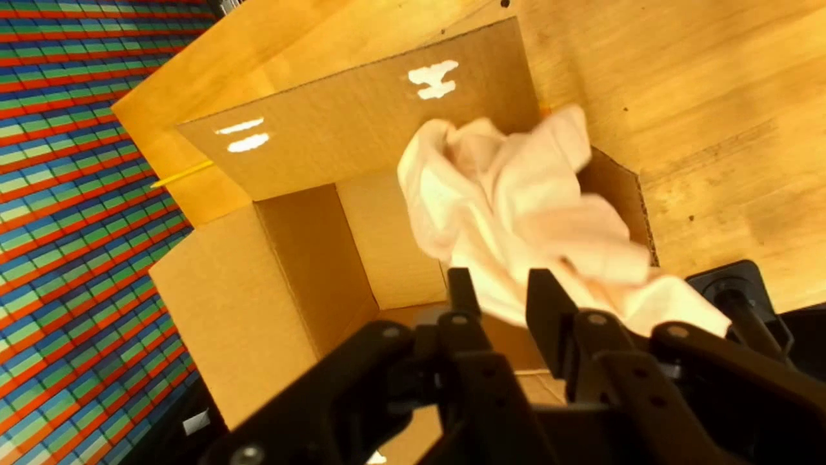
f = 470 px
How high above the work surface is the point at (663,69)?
0.0 cm.
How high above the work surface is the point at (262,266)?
18.2 cm.
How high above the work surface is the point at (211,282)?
22.1 cm.
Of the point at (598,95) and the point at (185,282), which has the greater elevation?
The point at (185,282).
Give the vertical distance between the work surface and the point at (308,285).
14.0 cm.
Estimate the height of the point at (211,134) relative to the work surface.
24.0 cm.
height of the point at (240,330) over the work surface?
21.9 cm.
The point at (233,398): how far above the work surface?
24.8 cm.
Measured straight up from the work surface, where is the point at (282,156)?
20.6 cm.
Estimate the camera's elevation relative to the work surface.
55.0 cm.
